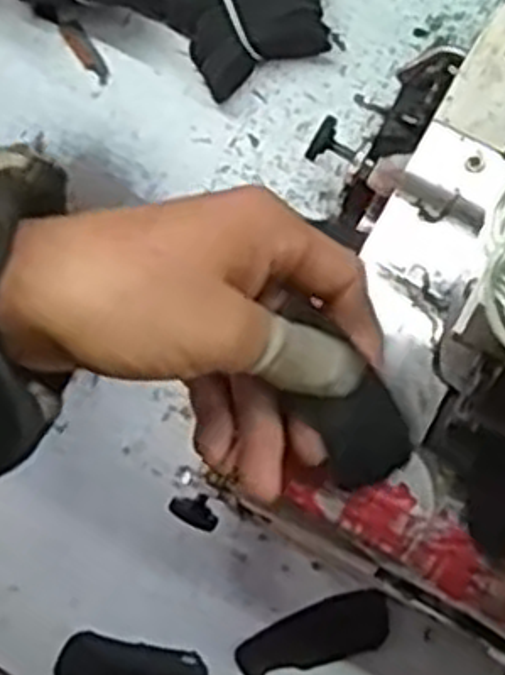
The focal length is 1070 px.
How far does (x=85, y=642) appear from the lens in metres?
0.541

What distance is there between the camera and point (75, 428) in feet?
1.825

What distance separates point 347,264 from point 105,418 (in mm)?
228

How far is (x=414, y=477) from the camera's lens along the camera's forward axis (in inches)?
15.29

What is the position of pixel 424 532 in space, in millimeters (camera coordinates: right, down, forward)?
(62, 69, 386)

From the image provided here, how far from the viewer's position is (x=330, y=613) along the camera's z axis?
52.6cm

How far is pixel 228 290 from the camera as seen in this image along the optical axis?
0.327m

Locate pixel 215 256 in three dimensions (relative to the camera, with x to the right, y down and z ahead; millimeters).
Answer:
(-11, -25, 329)

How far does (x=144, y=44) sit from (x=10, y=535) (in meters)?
0.260

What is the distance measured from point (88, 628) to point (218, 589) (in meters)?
0.063

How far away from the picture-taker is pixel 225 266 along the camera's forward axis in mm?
330

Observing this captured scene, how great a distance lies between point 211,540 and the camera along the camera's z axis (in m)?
0.541

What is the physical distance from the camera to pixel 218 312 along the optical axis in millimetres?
326

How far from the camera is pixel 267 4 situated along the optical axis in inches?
20.92

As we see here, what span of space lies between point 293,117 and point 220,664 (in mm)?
272

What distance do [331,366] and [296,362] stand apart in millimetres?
14

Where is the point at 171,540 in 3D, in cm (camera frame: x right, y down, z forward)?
(-3.8, 9.7, 54.2)
